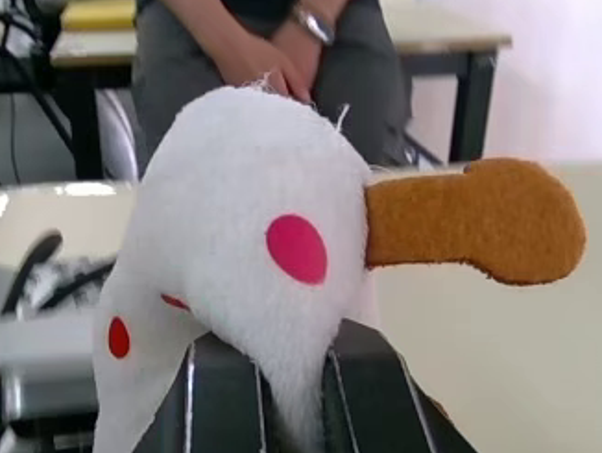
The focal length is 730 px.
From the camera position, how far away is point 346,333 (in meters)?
0.083

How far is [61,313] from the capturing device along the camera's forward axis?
21.0 cm

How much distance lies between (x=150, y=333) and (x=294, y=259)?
3.4 centimetres

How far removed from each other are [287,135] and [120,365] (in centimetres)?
5.0

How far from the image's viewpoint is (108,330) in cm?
12.5

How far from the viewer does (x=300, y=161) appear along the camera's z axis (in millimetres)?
93

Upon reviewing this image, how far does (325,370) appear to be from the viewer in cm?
7.6

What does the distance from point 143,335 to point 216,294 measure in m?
0.032

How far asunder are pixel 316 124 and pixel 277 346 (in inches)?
1.41

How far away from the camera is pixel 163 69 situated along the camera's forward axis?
100.7 cm

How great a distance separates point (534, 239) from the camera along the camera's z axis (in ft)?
0.294

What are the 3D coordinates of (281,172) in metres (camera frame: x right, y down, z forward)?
(-0.003, -0.007, 0.091)

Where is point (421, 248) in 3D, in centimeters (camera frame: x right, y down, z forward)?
(1.5, 0.3, 9.4)

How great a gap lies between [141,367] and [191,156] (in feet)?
0.115

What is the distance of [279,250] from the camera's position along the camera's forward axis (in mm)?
84

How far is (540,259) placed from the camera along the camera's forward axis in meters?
0.090

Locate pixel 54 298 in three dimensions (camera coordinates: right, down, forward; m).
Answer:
(-0.094, 0.027, 0.266)

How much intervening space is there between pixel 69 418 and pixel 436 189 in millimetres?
139
